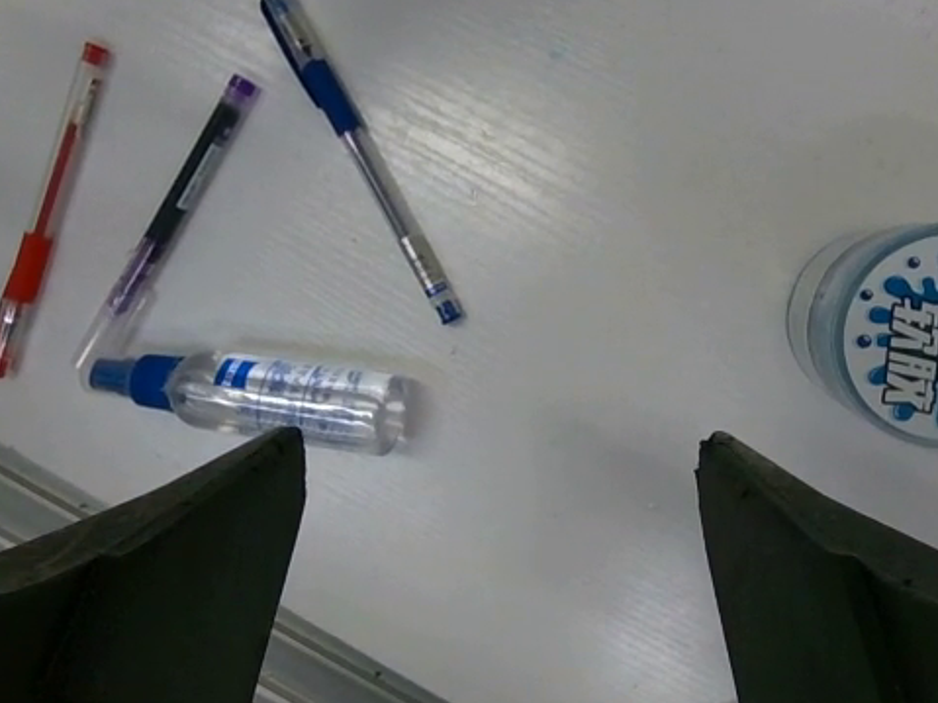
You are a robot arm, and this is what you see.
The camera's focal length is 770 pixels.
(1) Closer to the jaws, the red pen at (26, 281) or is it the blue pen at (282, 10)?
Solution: The blue pen
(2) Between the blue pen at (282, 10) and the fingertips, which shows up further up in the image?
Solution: The blue pen at (282, 10)
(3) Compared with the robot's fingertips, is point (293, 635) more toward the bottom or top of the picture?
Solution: Bottom
